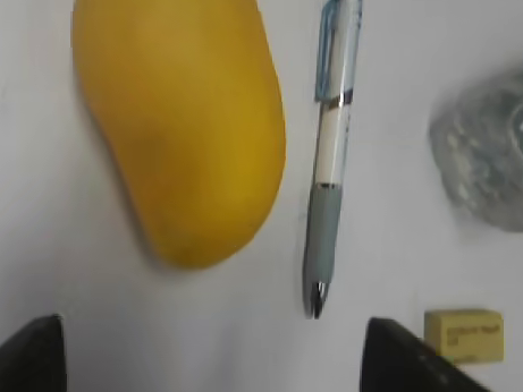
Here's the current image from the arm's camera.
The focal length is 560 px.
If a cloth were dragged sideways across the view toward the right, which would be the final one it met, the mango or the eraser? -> the eraser
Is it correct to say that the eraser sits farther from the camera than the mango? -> yes
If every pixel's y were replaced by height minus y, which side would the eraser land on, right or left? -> right
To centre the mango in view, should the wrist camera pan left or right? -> left
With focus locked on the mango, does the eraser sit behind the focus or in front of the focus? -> behind the focus
